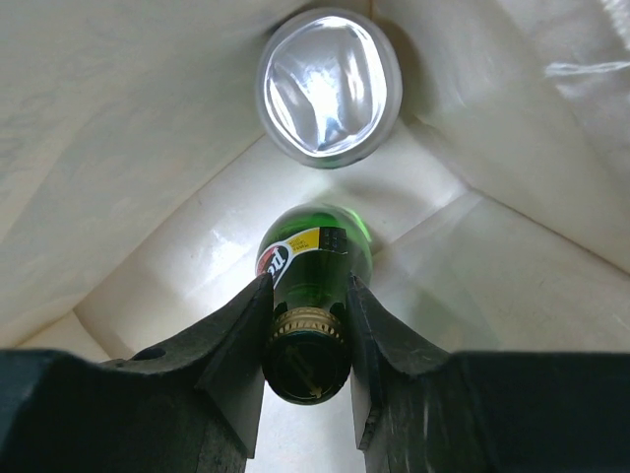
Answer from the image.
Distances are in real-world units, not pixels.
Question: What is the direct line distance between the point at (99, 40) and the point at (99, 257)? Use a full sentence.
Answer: The vector from the point at (99, 40) to the point at (99, 257) has a length of 20.1cm.

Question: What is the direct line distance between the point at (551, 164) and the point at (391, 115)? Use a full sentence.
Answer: The vector from the point at (551, 164) to the point at (391, 115) has a length of 5.7cm.

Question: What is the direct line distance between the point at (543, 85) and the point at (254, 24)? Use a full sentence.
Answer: The vector from the point at (543, 85) to the point at (254, 24) has a length of 9.5cm.

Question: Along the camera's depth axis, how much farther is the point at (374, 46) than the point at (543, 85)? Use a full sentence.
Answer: Subtracting the depth of the point at (543, 85) from that of the point at (374, 46) gives 5.0cm.

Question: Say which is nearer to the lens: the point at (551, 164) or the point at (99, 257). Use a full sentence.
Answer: The point at (551, 164) and the point at (99, 257) differ in depth, and the closer of them is the point at (551, 164).

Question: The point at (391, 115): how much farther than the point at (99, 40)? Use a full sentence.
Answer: The front-to-back separation from the point at (99, 40) back to the point at (391, 115) is 4.8cm.

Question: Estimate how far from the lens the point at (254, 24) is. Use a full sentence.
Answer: The point at (254, 24) is at a depth of 13.2cm.

